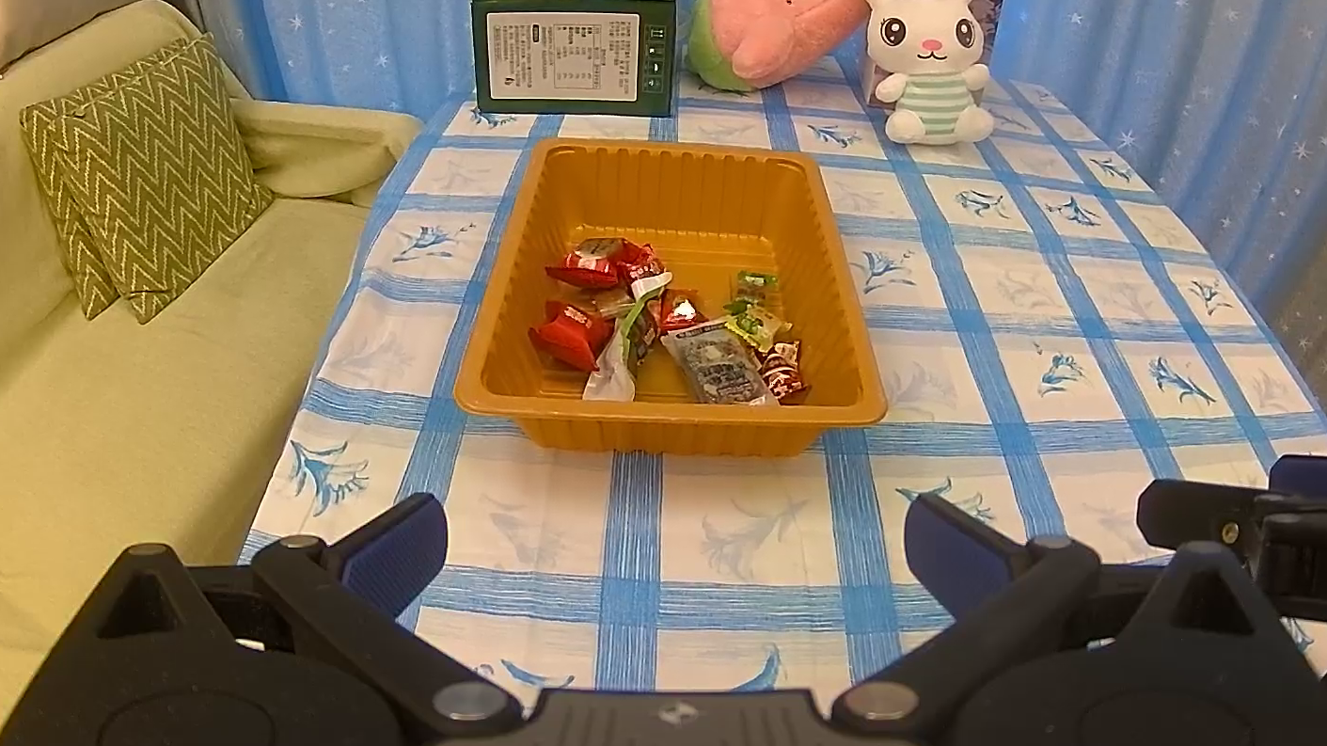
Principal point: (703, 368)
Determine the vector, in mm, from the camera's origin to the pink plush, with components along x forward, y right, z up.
(694, 112, 333)
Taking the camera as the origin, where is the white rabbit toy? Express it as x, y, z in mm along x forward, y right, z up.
(631, 254, 274)
